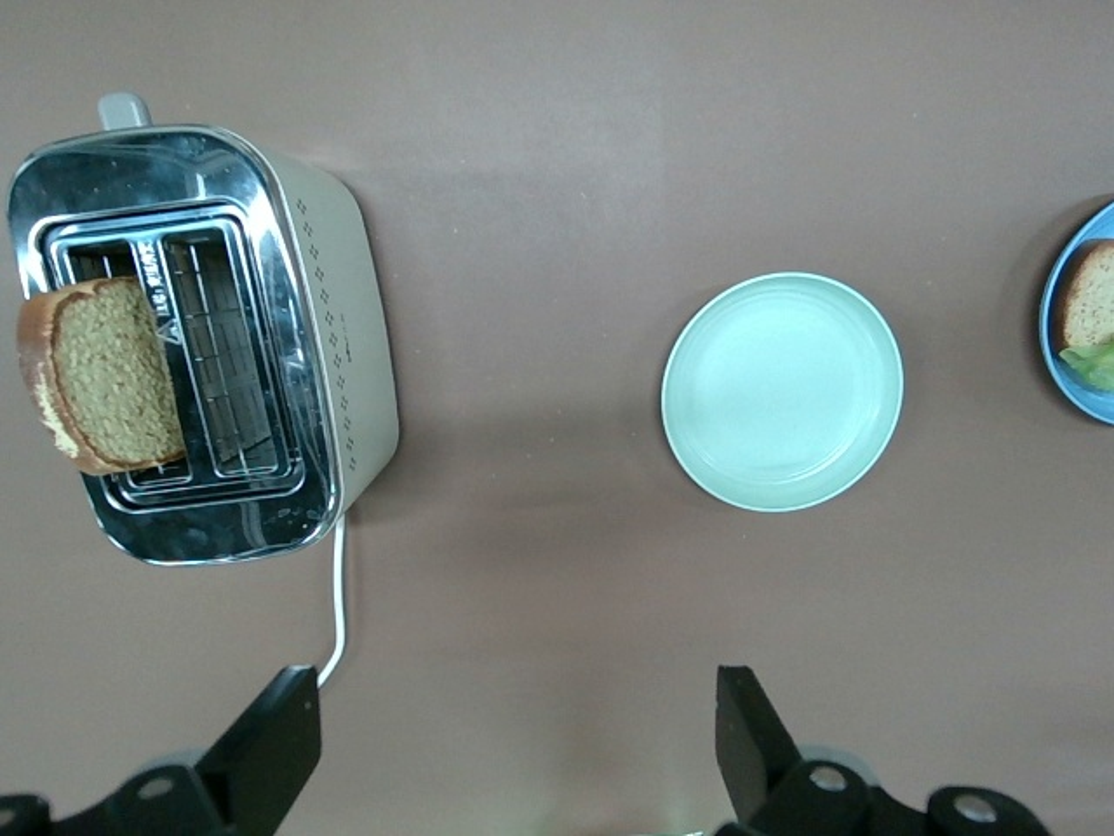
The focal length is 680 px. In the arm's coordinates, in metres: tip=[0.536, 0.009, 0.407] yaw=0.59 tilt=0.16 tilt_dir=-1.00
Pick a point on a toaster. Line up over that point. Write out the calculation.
Toaster: at (246, 248)
Where the gripper would land: (551, 375)
Gap right in the image ≈ -0.159 m
Gap up in the image ≈ 0.106 m
Image right, in the arm's axes = (cos(yaw), sin(yaw)) = (cos(0.59), sin(0.59)) = (0.831, 0.556)
Image up, in the arm's axes = (-sin(yaw), cos(yaw)) = (-0.556, 0.831)
Move = gap right · image right + gap up · image up = -0.159 · (0.831, 0.556) + 0.106 · (-0.556, 0.831) = (-0.191, 0.000) m
New position = tip + move = (0.536, 0.009) + (-0.191, 0.000) = (0.345, 0.009) m
Distance to move = √((-0.191)² + 0.000²) = 0.191 m
Lined up before moving (within 0.02 m)? 0.191 ≥ 0.02, so no
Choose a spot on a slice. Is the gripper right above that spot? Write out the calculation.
Slice: at (94, 370)
Where the gripper would land: (551, 375)
Gap right in the image ≈ -0.236 m
Gap up in the image ≈ 0.045 m
Image right, in the arm's axes = (cos(yaw), sin(yaw)) = (cos(0.59), sin(0.59)) = (0.831, 0.556)
Image up, in the arm's axes = (-sin(yaw), cos(yaw)) = (-0.556, 0.831)
Move = gap right · image right + gap up · image up = -0.236 · (0.831, 0.556) + 0.045 · (-0.556, 0.831) = (-0.221, -0.094) m
New position = tip + move = (0.536, 0.009) + (-0.221, -0.094) = (0.315, -0.085) m
Distance to move = √((-0.221)² + (-0.094)²) = 0.240 m
Lined up (within 0.02 m)? 0.240 ≥ 0.02, so no
